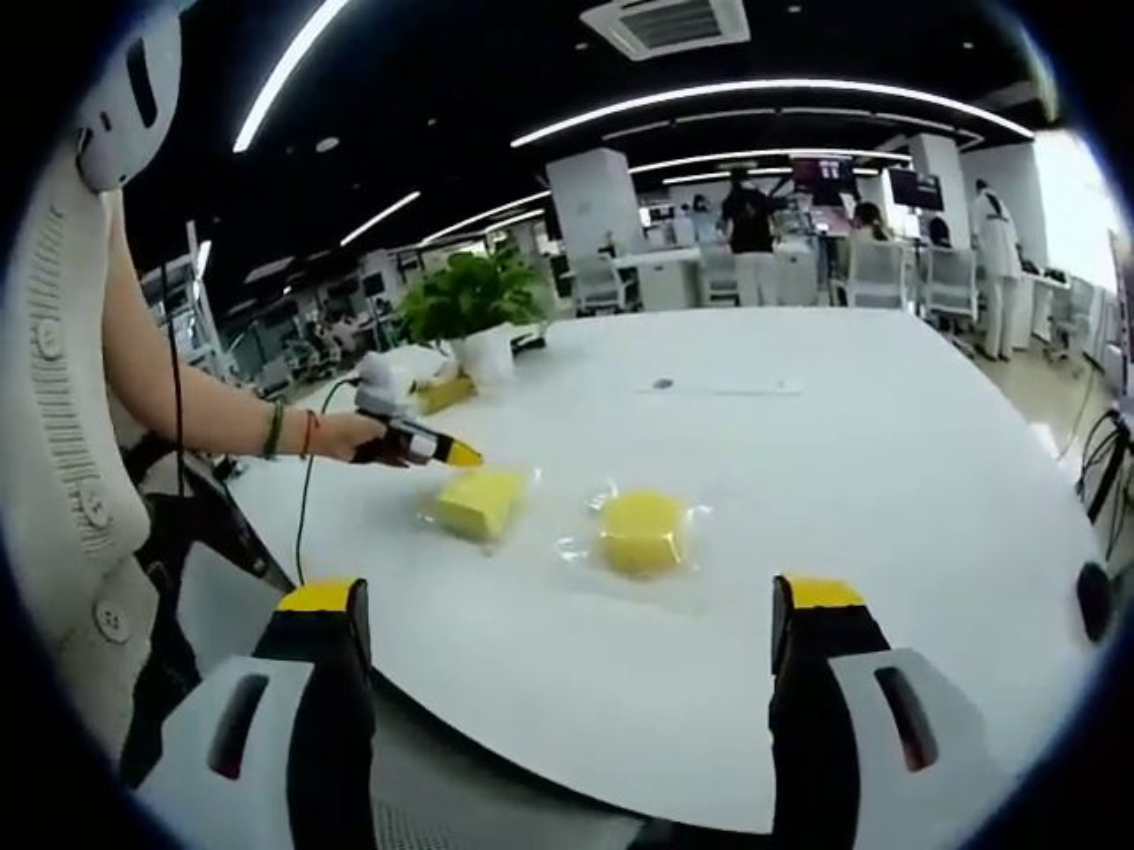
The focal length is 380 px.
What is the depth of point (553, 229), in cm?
510.4
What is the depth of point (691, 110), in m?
3.622
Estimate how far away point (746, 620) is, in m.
0.238
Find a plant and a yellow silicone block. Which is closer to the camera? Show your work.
Plant: pixel (479, 293), depth ≈ 80.0 cm
Yellow silicone block: pixel (644, 521), depth ≈ 32.0 cm
Compare the depths: 32.0 < 80.0
Closer to the camera: yellow silicone block
